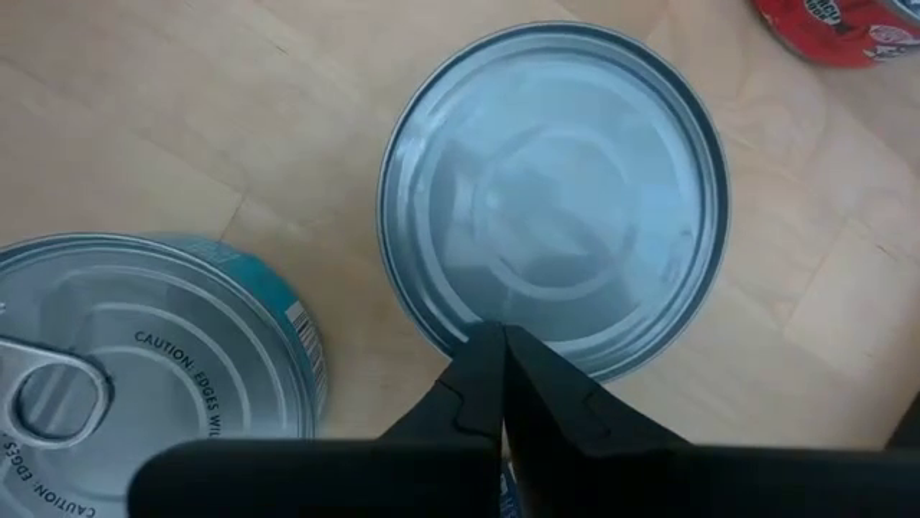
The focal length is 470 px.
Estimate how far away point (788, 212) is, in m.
0.156
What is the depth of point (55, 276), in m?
0.096
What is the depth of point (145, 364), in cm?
10.0
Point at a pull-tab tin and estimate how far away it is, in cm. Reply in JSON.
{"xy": [137, 359], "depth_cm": 10.0}
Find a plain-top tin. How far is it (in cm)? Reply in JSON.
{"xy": [554, 194], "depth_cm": 12.4}
